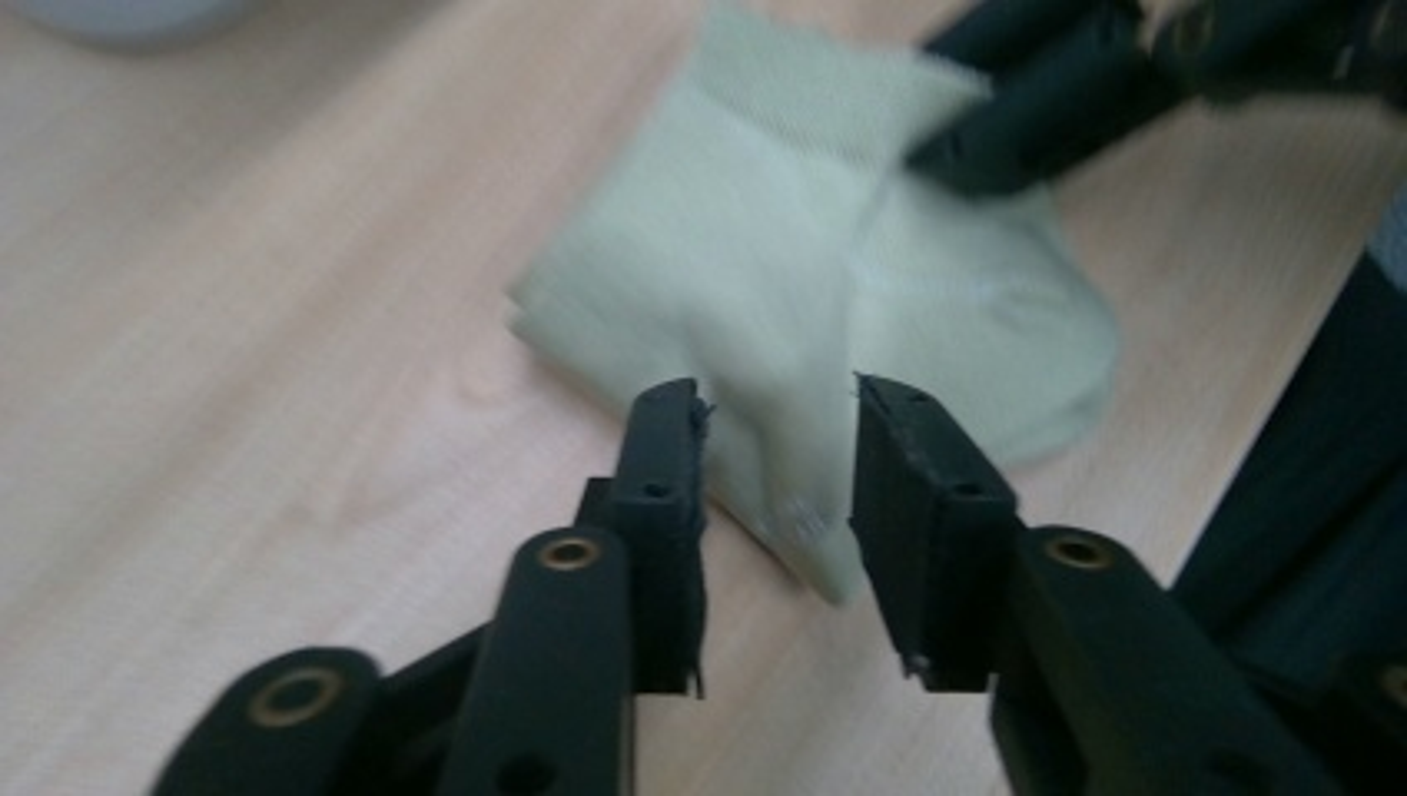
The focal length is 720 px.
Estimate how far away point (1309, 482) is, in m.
0.216
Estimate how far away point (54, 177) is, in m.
0.130
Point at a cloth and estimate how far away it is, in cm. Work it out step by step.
Pixel: (758, 266)
Opposite edges: (648, 120), (1036, 453)
Size in pixels = √((1036 − 648)² + (453 − 120)²) = 511 px
True size ≈ 9.4 cm
Depth = focal length × true size ÷ size in pixels = 720 × 9.4 ÷ 511 = 13.2 cm
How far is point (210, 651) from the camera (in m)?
0.116
